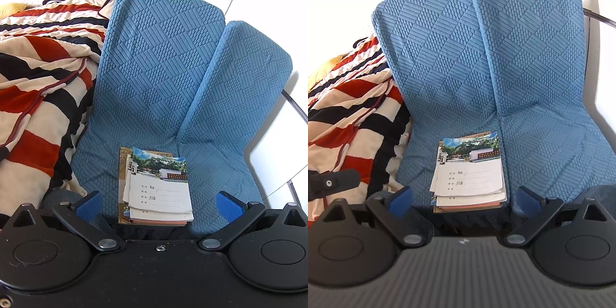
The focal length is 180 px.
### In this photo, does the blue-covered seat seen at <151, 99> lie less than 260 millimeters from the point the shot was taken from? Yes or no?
No.

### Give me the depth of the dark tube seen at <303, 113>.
Approximately 540 millimeters.

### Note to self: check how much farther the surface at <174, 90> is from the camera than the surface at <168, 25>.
Approximately 154 millimeters.

